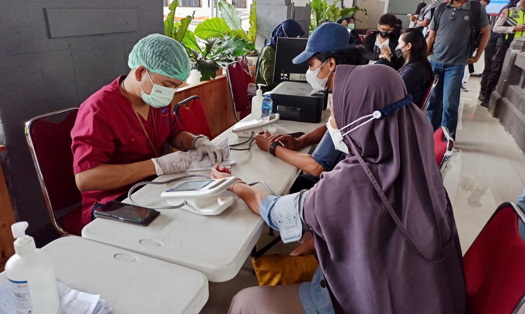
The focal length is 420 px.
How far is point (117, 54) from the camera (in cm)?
199.1
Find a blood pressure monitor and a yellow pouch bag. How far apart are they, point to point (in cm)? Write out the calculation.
Blood pressure monitor: pixel (201, 195), depth ≈ 111.7 cm
Yellow pouch bag: pixel (284, 268), depth ≈ 121.5 cm
Gap across the image ≈ 31.4 cm
Depth gap = 121.5 - 111.7 = 9.8 cm
Distance = √(gap across the image² + depth gap²) = √(31.4² + 9.8²) = 32.9 cm
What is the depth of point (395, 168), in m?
0.965
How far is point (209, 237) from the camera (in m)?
1.063
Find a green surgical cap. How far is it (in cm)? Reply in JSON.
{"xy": [161, 57], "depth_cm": 139.7}
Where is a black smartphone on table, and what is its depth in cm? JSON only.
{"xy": [126, 213], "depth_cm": 112.8}
